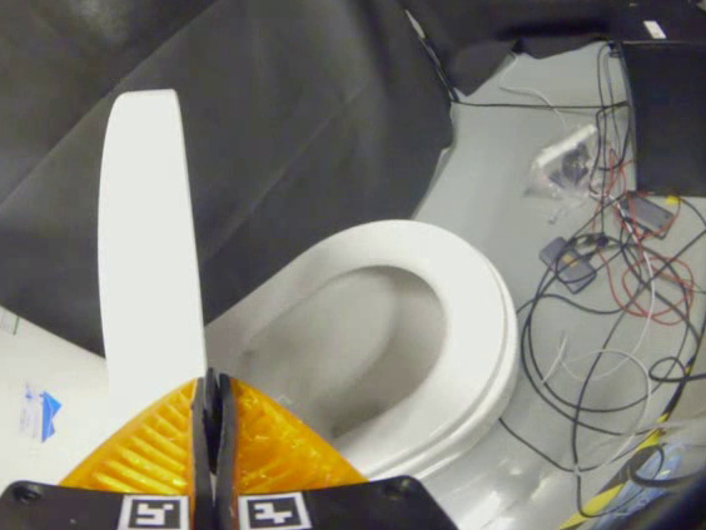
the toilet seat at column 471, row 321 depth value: 34.6 centimetres.
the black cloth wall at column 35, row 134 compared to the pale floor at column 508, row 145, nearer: The black cloth wall.
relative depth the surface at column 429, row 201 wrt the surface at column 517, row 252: 21.6 centimetres.
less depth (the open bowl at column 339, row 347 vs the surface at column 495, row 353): The surface at column 495, row 353.
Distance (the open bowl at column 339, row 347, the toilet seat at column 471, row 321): 23.3 centimetres.
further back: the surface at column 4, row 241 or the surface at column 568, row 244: The surface at column 568, row 244.
